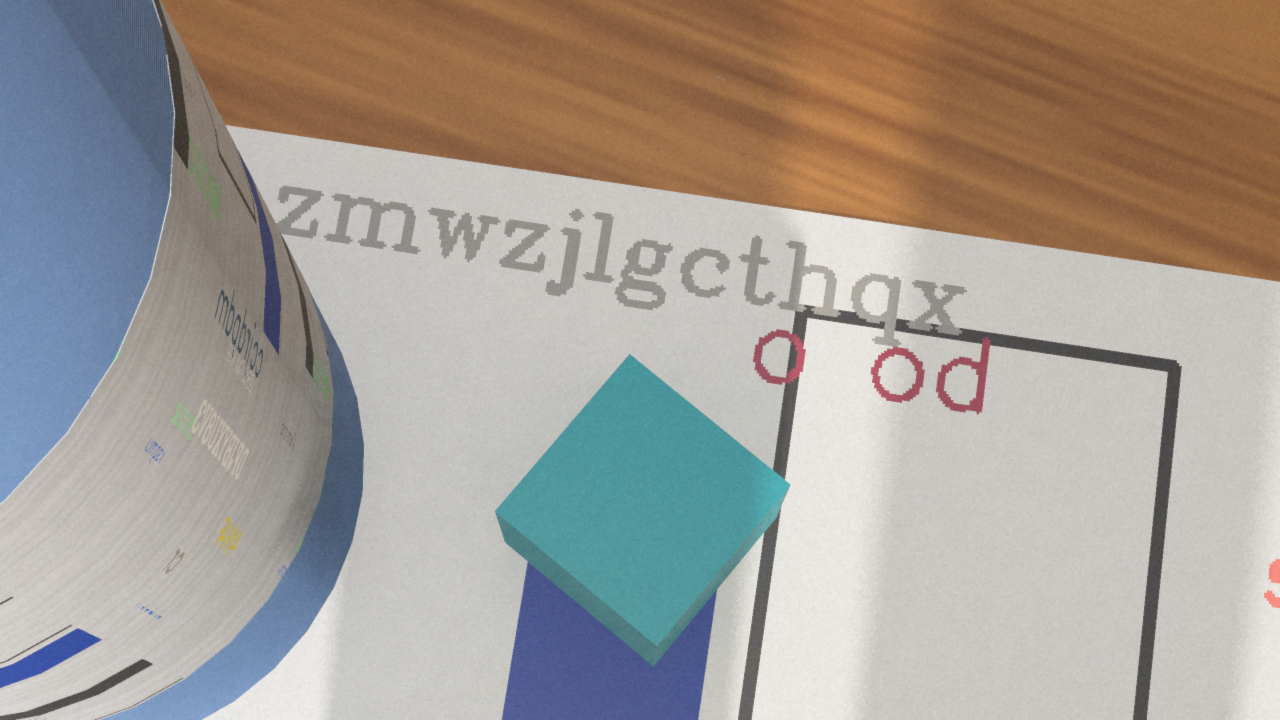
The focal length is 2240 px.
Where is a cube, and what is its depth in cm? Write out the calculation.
Position in the image: (641, 509)
Endpoints: (557, 438), (725, 578)
Size in the image = √((725 − 557)² + (578 − 438)²) = 219 px
True size ≈ 3.1 cm
Distance = focal length × true size / size in the image = 2240 × 3.1 / 219 = 31.7 cm
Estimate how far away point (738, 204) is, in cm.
36.0
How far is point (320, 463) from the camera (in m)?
0.303
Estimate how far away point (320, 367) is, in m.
0.298
